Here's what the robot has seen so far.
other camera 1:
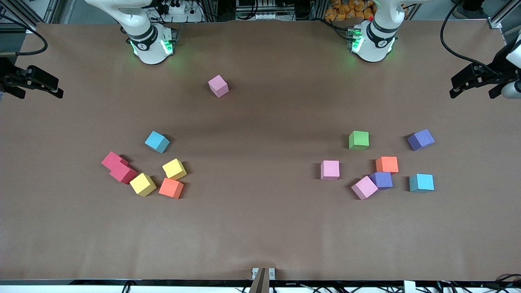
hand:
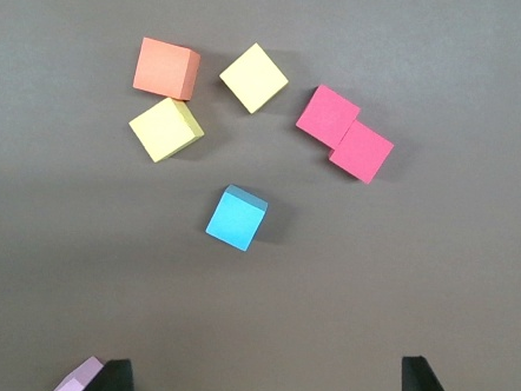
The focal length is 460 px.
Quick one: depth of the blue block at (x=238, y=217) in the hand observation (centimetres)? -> 58.9 cm
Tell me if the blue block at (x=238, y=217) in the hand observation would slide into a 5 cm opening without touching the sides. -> Nope
